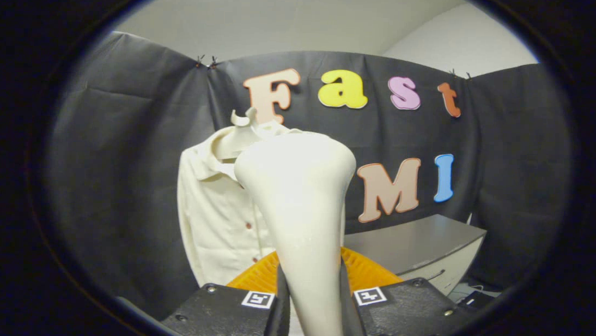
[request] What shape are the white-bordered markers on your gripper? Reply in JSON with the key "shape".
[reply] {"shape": "square"}
[request] Which of pixel 451,151 and the point seen at 420,240 is the camera farther from?
[reply] I'd go with pixel 451,151.
[request] Tell me how far it is between the shirt seen at 216,213 and the point seen at 420,240.
[reply] The distance is about 628 millimeters.
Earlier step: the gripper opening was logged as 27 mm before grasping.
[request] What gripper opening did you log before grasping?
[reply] The gripper opening was logged as 27 mm.
[request] How far off is the shirt seen at 216,213 from whoever took this picture?
[reply] The shirt seen at 216,213 sits about 357 millimeters away.
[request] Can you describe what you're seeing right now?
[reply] A smooth cream-coloured object is held up in front of a cream button-up shirt on a hanger, with colourful letters on a black curtain behind.
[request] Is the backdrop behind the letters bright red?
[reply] No, it's black.
